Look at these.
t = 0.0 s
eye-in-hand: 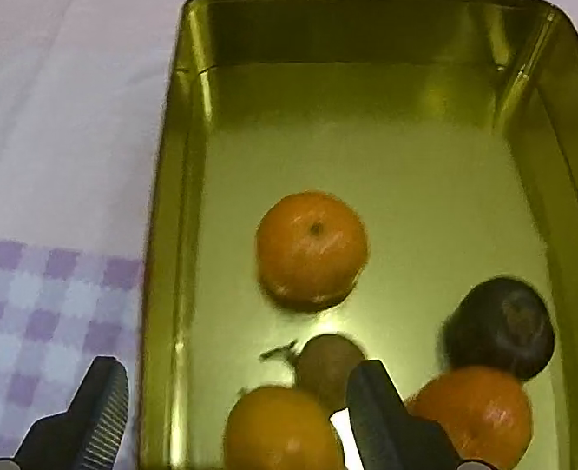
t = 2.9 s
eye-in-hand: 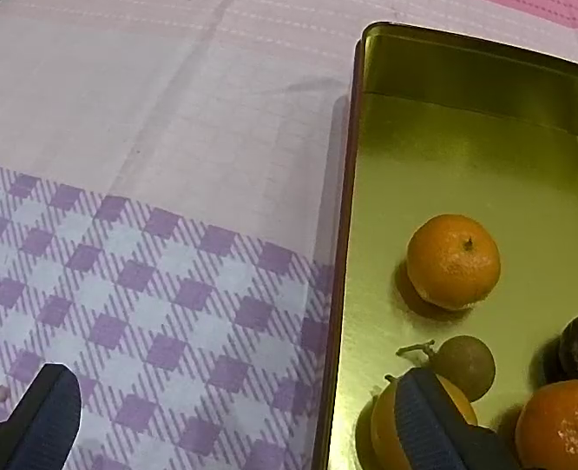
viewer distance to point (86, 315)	201 mm
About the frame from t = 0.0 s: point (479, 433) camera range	143 mm
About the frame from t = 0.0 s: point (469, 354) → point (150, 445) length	107 mm
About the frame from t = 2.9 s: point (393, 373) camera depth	199 mm
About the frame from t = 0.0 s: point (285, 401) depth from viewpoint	150 mm
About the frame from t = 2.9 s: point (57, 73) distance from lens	271 mm
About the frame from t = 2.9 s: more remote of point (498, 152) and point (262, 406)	point (498, 152)
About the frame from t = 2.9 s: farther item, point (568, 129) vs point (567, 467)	point (568, 129)
